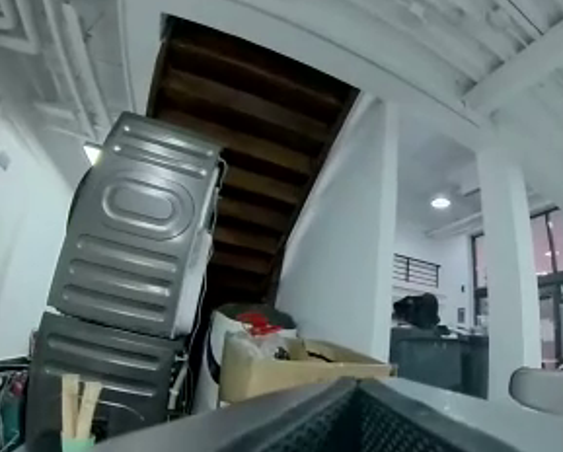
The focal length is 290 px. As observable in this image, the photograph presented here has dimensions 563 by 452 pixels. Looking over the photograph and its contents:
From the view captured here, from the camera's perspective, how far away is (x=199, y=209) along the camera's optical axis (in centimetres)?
120.5

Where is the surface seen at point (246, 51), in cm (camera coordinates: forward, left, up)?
(173.3, 25.5, 107.7)

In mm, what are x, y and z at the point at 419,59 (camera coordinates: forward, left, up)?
(1599, -828, 1090)

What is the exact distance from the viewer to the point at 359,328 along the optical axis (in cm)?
131.9

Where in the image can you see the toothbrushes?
(80, 404)

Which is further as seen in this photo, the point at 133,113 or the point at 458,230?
the point at 458,230

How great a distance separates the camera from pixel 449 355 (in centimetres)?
138.3

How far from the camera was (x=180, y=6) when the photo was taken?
4.478 ft

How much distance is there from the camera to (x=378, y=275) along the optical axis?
51.26 inches

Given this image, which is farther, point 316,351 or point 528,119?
point 528,119

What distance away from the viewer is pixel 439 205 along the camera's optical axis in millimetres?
3769

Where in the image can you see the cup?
(80, 443)

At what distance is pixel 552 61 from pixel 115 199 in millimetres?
2256

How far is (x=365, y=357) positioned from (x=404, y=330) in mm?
360

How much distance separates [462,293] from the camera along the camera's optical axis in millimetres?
4154

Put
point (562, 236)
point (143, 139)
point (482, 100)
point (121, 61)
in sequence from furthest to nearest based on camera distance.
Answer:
point (562, 236) → point (121, 61) → point (482, 100) → point (143, 139)

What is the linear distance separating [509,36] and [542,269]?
507.8 centimetres

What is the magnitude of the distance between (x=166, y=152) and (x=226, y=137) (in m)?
0.887

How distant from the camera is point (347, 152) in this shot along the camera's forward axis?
83.72 inches
